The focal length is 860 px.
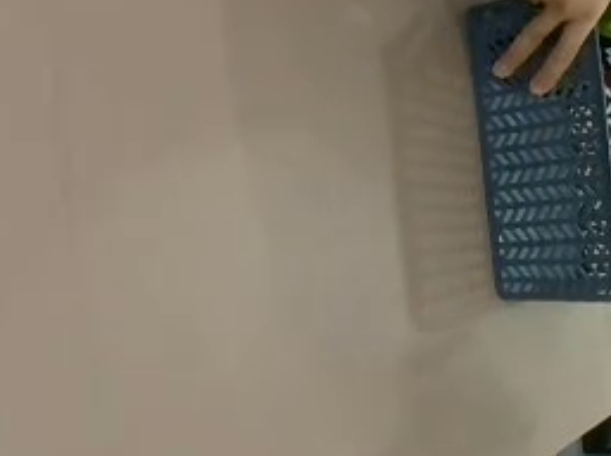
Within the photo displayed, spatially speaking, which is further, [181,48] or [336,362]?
[336,362]

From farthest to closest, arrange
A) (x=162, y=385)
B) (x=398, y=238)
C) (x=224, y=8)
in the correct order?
1. (x=398, y=238)
2. (x=224, y=8)
3. (x=162, y=385)

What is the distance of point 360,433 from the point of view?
0.60 m

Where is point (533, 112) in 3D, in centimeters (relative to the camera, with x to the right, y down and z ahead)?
(20.2, -10.7, 75.2)

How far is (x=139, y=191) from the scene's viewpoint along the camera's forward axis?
1.545 ft

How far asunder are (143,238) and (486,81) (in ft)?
1.38

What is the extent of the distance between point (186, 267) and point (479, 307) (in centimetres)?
34.3

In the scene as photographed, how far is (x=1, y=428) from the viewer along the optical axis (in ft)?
1.28

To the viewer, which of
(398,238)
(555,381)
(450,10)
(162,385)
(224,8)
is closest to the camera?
(162,385)

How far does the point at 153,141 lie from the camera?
1.582ft

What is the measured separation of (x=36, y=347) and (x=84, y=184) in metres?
0.09

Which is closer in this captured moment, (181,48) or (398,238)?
(181,48)

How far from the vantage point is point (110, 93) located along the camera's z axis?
46.0 cm

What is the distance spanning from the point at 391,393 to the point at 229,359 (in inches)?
6.81

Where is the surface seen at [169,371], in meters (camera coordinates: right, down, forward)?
(-0.078, 0.079, 0.477)

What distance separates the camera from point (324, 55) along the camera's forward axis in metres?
0.61

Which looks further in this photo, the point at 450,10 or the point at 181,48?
the point at 450,10

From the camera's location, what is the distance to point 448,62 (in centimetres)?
73.9

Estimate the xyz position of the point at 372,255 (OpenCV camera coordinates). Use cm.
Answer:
(4.8, 2.0, 63.1)

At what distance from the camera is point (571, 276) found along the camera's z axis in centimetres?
73.6

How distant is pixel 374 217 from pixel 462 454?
0.746 feet

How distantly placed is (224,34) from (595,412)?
2.158 ft

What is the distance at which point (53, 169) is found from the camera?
42.9 cm
